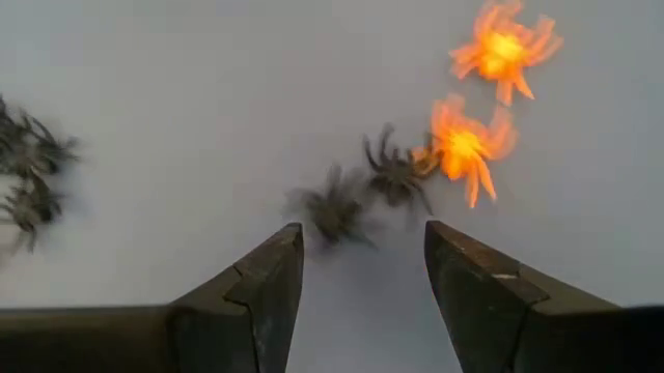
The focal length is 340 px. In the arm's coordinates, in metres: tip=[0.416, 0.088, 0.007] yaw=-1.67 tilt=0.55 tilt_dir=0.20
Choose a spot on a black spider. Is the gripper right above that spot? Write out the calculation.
Black spider: at (395, 180)
Spot straight below the gripper: (364, 241)
Gap right in the image ≈ 0.011 m
Gap up in the image ≈ 0.021 m
Image right, in the arm's axes = (cos(yaw), sin(yaw)) = (cos(-1.67), sin(-1.67)) = (-0.099, -0.995)
Image up, in the arm's axes = (-sin(yaw), cos(yaw)) = (0.995, -0.099)
Move = gap right * image right + gap up * image up = 0.011 * (-0.099, -0.995) + 0.021 * (0.995, -0.099) = (0.020, -0.013) m
Target = tip + move = (0.416, 0.088) + (0.020, -0.013) = (0.436, 0.075) m
Length of the move = sqrt(0.020^2 + (-0.013)^2) = 0.024 m
Lined up (within 0.02 m)? 0.024 >= 0.02, so no
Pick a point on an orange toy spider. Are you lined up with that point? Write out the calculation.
Orange toy spider: at (467, 143)
Spot straight below the gripper: (364, 241)
Gap right in the image ≈ 0.035 m
Gap up in the image ≈ 0.034 m
Image right, in the arm's axes = (cos(yaw), sin(yaw)) = (cos(-1.67), sin(-1.67)) = (-0.099, -0.995)
Image up, in the arm's axes = (-sin(yaw), cos(yaw)) = (0.995, -0.099)
Move = gap right * image right + gap up * image up = 0.035 * (-0.099, -0.995) + 0.034 * (0.995, -0.099) = (0.030, -0.038) m
Target = tip + move = (0.416, 0.088) + (0.030, -0.038) = (0.446, 0.050) m
Length of the move = sqrt(0.030^2 + (-0.038)^2) = 0.048 m
Lined up (within 0.02 m)? 0.048 >= 0.02, so no
